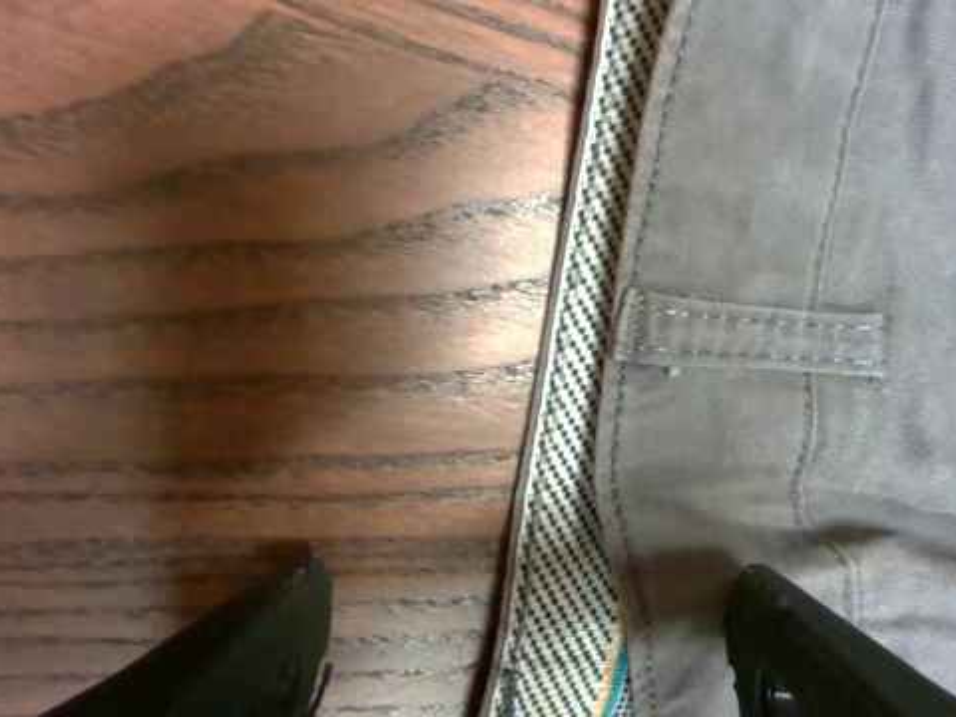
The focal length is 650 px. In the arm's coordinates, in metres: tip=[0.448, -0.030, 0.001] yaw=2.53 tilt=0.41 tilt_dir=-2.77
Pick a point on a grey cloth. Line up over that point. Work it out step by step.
Grey cloth: pixel (901, 176)
Going straight down, the gripper lands at: (512, 559)
Offset right in the image ≈ 0.071 m
Offset up in the image ≈ 0.064 m
Image right, in the arm's axes = (cos(yaw), sin(yaw)) = (cos(2.53), sin(2.53)) = (-0.819, 0.574)
Image up, in the arm's axes = (-sin(yaw), cos(yaw)) = (-0.574, -0.819)
Move = offset right × image right + offset up × image up = 0.071 × (-0.819, 0.574) + 0.064 × (-0.574, -0.819) = (-0.095, -0.012) m
New position = tip + move = (0.448, -0.030) + (-0.095, -0.012) = (0.353, -0.042) m
Distance to move = √((-0.095)² + (-0.012)²) = 0.096 m
Lined up before the move (within 0.02 m)? 0.096 ≥ 0.02, so no
